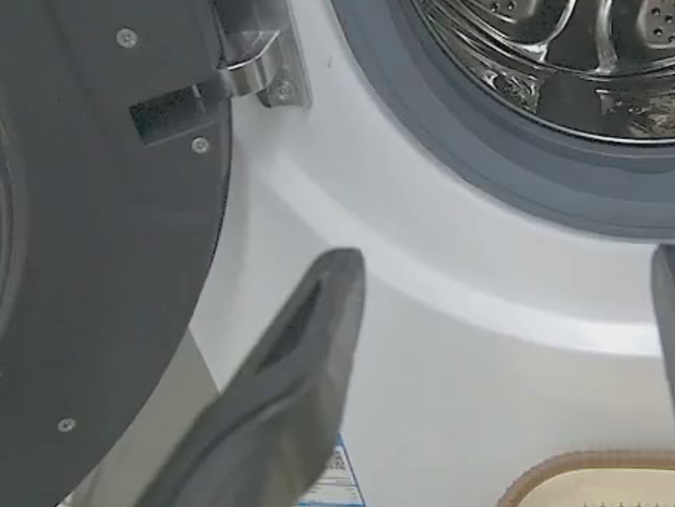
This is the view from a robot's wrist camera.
1. How far are point column 581, row 178 and point column 183, row 123 from each other, in mm?
217
2. is point column 183, row 123 more distant from the lens than point column 581, row 178
True or false?
false
3. Which one is more in the foreground, point column 53, row 252 or point column 242, row 150?
point column 53, row 252
4. Find the real distance, not the image one, between point column 536, row 21 and point column 242, row 150. In mm, please.
193
5. Using depth, how far is point column 53, row 252 from point column 232, row 0, in mm?
139
